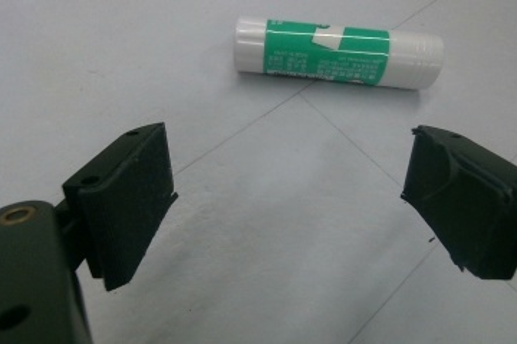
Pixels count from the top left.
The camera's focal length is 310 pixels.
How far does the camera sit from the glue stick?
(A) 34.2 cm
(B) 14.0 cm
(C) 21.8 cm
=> (B)
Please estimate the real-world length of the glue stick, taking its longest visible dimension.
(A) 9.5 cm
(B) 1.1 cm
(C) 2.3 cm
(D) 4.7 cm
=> (A)
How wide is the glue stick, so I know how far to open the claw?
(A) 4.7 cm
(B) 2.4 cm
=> (B)
